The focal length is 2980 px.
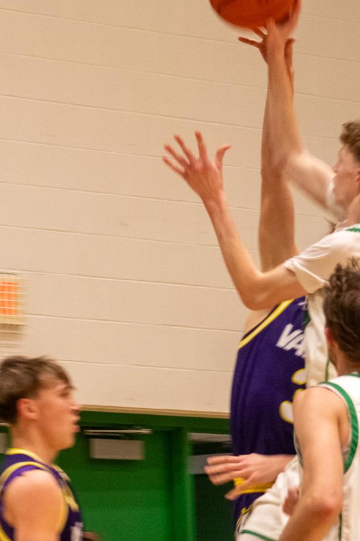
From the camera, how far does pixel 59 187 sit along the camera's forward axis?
17686 millimetres

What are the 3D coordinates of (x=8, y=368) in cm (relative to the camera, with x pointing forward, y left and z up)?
(990, 57, -33)

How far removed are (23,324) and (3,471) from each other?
766cm

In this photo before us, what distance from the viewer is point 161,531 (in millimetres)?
17762

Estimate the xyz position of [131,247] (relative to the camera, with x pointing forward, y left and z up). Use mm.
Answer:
(17986, 292, 136)

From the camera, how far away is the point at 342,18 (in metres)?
19.9

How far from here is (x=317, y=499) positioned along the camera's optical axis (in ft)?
24.3

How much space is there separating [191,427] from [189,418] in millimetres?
65

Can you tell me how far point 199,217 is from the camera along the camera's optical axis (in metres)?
18.5

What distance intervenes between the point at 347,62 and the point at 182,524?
12.3ft

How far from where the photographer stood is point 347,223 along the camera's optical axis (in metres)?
9.77

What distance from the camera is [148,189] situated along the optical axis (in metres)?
18.2

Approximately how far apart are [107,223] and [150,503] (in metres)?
1.69

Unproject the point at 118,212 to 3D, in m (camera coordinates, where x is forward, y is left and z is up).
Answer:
(17.97, 0.37, 0.35)

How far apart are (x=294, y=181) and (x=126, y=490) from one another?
7210 millimetres

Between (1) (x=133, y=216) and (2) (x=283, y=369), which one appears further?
(1) (x=133, y=216)

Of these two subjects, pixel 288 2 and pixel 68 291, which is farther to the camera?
pixel 68 291

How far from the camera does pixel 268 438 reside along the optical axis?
9984mm

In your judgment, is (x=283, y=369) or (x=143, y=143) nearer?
(x=283, y=369)

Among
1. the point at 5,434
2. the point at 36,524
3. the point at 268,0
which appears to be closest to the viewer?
the point at 36,524

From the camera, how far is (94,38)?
18.3m

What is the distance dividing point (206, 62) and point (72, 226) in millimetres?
1812

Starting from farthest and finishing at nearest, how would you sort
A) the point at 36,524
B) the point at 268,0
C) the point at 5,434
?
the point at 5,434, the point at 268,0, the point at 36,524
